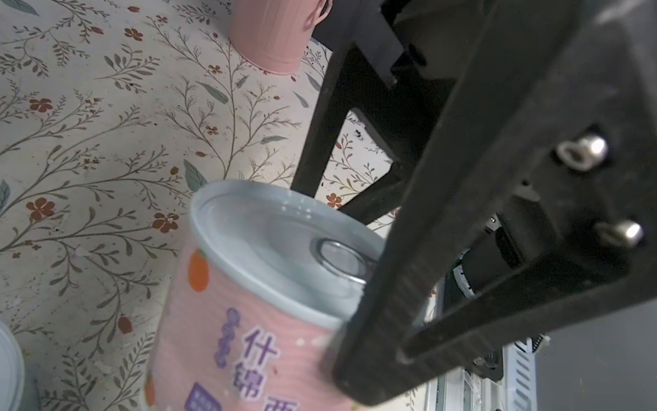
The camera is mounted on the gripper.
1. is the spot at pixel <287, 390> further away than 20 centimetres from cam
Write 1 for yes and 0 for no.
0
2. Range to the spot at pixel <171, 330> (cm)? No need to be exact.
About 9 centimetres
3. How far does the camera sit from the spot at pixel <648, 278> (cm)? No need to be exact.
About 7 centimetres
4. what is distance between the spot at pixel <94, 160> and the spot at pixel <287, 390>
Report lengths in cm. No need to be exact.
About 27 centimetres
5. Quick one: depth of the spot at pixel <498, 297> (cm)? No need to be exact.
About 8 centimetres
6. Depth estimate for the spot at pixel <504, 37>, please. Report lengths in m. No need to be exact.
About 0.06 metres
